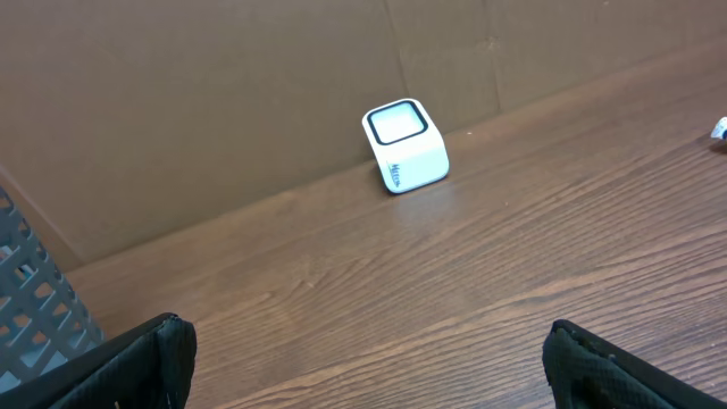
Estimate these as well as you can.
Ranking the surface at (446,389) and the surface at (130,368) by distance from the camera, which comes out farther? surface at (446,389)
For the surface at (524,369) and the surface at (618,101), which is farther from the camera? surface at (618,101)
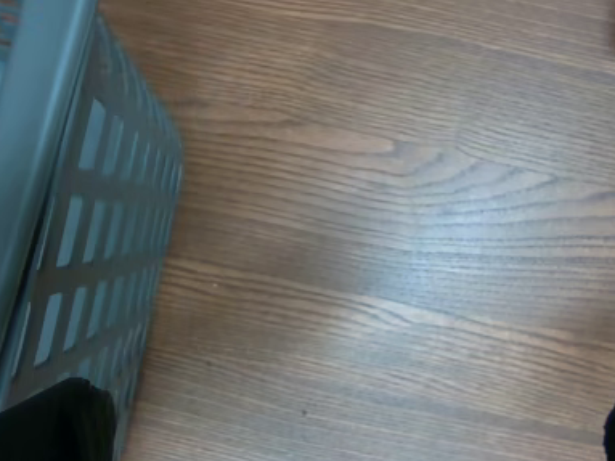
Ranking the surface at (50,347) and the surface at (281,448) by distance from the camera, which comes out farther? surface at (281,448)
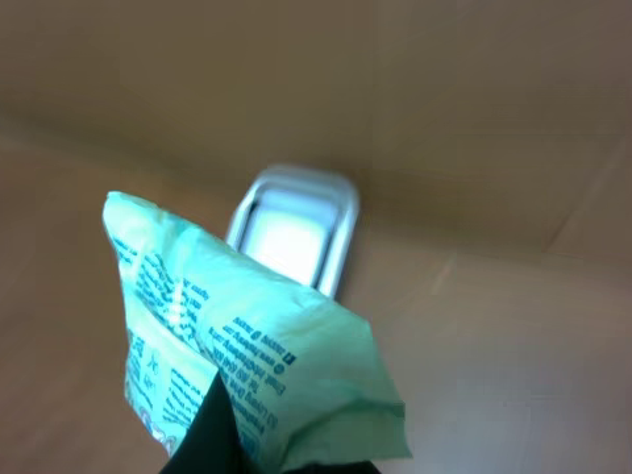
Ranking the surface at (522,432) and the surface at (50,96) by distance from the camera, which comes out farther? surface at (50,96)
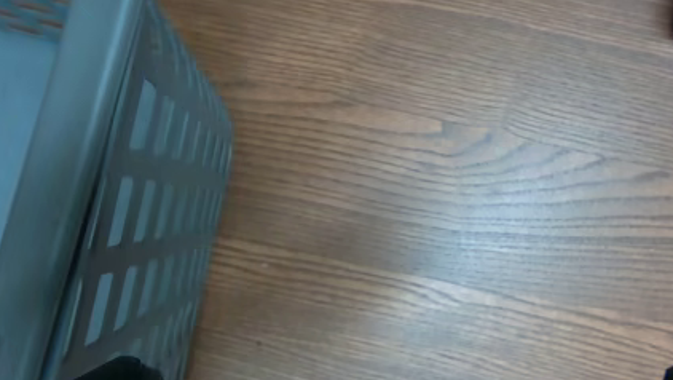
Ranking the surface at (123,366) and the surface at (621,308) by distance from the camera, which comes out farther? surface at (621,308)
